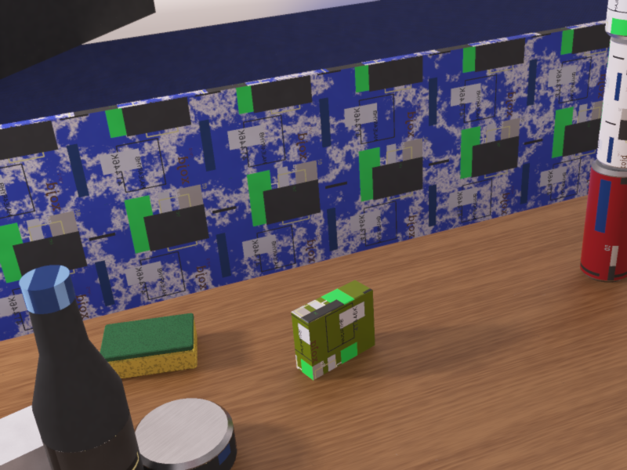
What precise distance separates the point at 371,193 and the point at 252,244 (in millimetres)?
231

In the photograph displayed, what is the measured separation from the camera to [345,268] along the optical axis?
0.891 m

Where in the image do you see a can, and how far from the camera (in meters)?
[187, 436], 0.605 meters

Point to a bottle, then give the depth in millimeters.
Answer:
(74, 383), 472 millimeters

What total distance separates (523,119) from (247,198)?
21.06 inches

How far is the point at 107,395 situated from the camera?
486mm

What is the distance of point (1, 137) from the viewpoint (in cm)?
105.8

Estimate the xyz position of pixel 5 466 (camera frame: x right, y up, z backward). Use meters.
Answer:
(-0.227, -0.171, -0.547)

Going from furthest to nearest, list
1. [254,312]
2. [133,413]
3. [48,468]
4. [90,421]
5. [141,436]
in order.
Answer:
[254,312], [133,413], [141,436], [48,468], [90,421]

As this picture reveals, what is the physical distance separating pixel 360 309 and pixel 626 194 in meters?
0.305

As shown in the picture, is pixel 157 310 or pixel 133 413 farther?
pixel 157 310

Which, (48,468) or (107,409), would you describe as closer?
(107,409)

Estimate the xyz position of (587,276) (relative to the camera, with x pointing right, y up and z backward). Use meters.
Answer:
(0.308, -0.046, -0.833)

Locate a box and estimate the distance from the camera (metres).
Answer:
(333, 329), 0.703 metres

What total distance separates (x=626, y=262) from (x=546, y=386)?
0.701ft

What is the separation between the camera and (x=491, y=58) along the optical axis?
1.285 metres

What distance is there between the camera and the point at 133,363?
0.726 meters

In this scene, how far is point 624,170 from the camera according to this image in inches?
29.99

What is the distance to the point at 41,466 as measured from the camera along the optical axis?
0.565m

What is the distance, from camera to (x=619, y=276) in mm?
815
